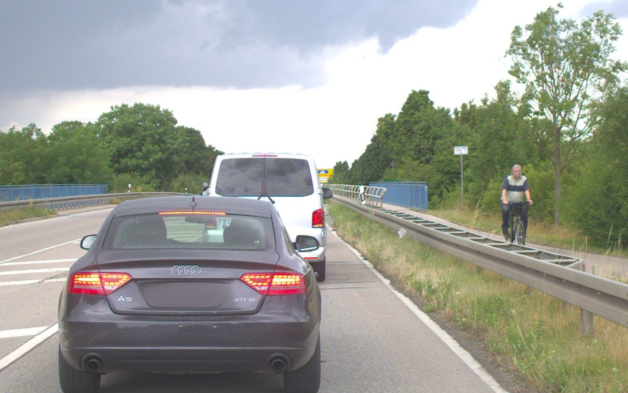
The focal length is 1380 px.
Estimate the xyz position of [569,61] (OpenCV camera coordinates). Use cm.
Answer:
(687, -360, 3737)

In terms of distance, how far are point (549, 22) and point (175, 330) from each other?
32.4 meters

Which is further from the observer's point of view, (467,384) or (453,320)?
(453,320)

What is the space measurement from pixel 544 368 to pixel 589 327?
2137 millimetres

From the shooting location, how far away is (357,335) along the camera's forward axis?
544 inches

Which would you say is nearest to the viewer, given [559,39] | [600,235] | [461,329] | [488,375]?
[488,375]

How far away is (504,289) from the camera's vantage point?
16564 mm

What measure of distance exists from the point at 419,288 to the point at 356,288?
1.04 meters

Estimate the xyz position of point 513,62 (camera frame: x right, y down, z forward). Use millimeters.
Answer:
(5701, -3806, 39618)

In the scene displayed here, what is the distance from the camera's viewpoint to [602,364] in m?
9.78

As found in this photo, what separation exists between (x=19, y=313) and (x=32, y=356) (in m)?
3.86

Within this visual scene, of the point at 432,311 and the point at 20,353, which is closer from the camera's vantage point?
the point at 20,353

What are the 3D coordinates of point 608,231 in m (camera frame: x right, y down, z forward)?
(6.53, 0.76, 30.81)

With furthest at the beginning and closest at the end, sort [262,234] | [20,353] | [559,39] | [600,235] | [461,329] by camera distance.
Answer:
1. [559,39]
2. [600,235]
3. [461,329]
4. [20,353]
5. [262,234]

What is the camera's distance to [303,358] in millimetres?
8902

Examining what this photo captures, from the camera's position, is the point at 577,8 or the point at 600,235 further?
the point at 577,8

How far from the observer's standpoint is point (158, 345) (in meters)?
8.70

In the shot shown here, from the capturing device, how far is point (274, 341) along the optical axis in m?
8.75

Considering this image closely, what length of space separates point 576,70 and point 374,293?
21.6m

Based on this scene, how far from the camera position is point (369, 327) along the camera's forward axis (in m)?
14.6

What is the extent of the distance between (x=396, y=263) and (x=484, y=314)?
10.3m

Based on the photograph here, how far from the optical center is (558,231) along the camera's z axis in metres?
37.6

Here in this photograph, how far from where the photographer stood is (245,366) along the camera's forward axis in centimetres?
879
